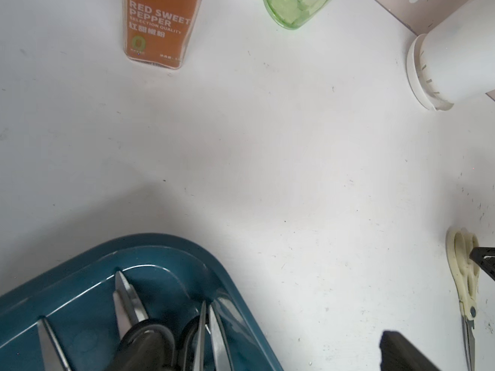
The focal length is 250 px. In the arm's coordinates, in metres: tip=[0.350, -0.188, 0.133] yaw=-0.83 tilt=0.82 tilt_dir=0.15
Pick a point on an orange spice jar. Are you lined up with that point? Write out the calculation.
Orange spice jar: at (157, 21)
Going straight down, the gripper lands at: (203, 299)
Error right in the picture: about -0.044 m
Error up in the picture: about 0.168 m
Picture right, in the arm's axes = (cos(yaw), sin(yaw)) = (cos(-0.83), sin(-0.83)) = (0.675, -0.738)
Picture up, in the arm's axes = (-sin(yaw), cos(yaw)) = (0.738, 0.675)
Move = error right * picture right + error up * picture up = -0.044 * (0.675, -0.738) + 0.168 * (0.738, 0.675) = (0.094, 0.146) m
Goal = tip + move = (0.350, -0.188) + (0.094, 0.146) = (0.444, -0.042) m
Length of the move = sqrt(0.094^2 + 0.146^2) = 0.174 m
Lined up (within 0.02 m)? 0.174 >= 0.02, so no
